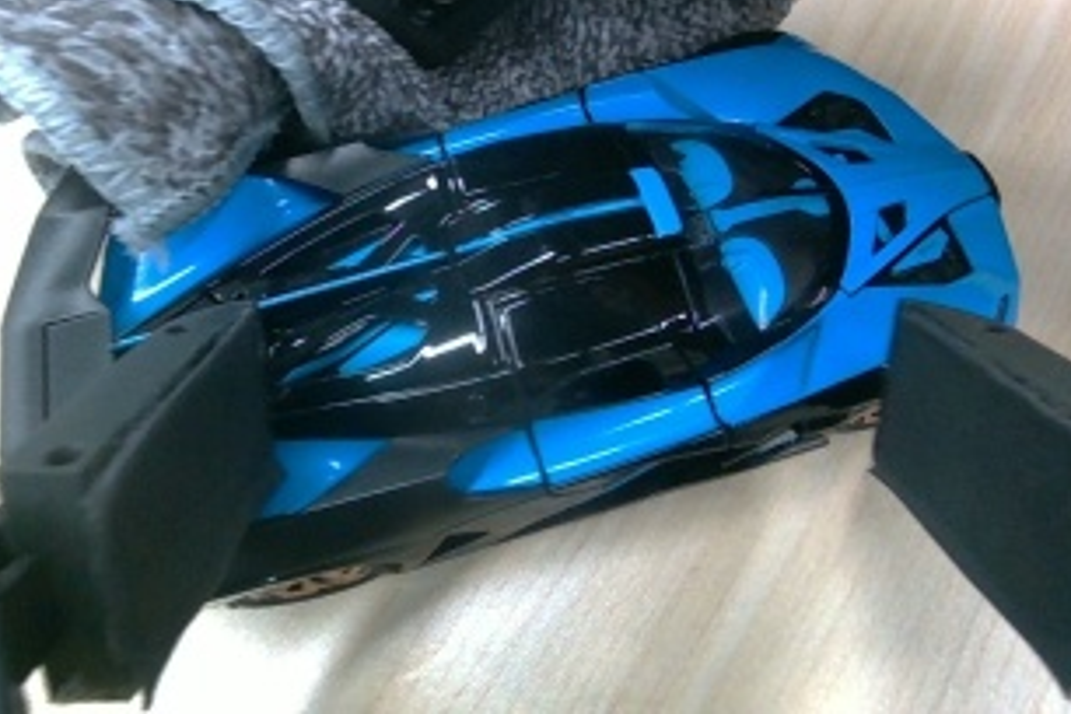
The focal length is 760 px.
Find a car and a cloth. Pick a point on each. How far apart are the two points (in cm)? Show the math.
Car: at (575, 288), depth ≈ 10.0 cm
Cloth: at (110, 5), depth ≈ 10.1 cm
Difference in the image plane ≈ 7.3 cm
Depth difference = 10.1 - 10.0 = 0.1 cm
Distance = √(difference in the image plane² + depth difference²) = √(7.3² + 0.1²) = 7.3 cm
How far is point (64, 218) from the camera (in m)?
0.11
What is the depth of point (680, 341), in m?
0.10
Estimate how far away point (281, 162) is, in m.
0.12
